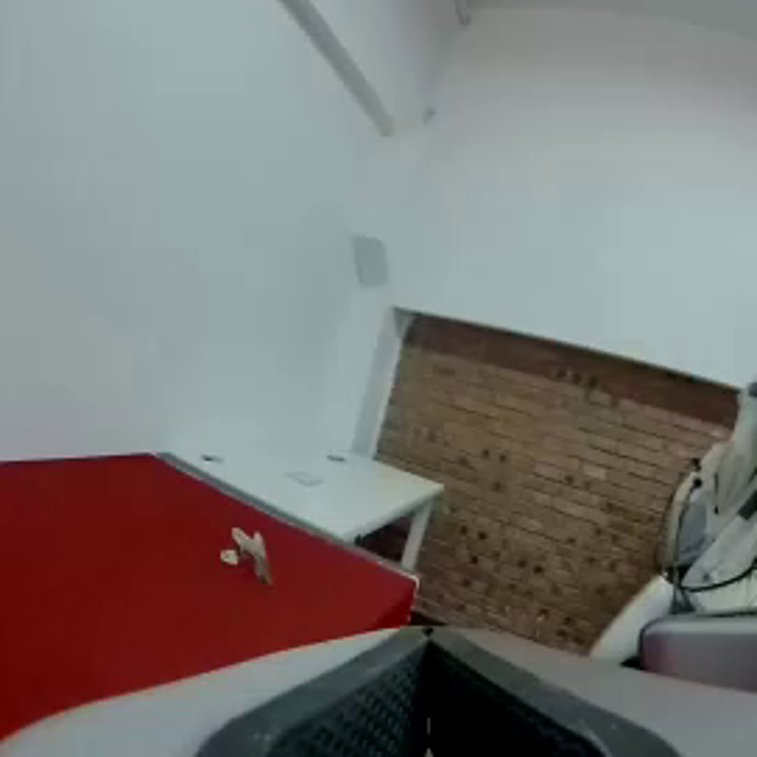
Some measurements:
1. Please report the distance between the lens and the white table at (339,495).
1204 mm.
